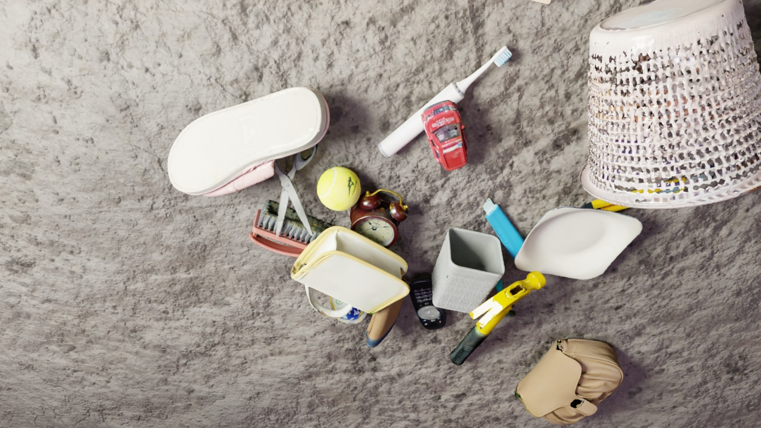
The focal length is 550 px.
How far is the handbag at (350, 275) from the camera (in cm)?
87.1
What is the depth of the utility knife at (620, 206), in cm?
82.9
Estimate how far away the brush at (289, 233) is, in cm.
88.0
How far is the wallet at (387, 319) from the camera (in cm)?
96.8
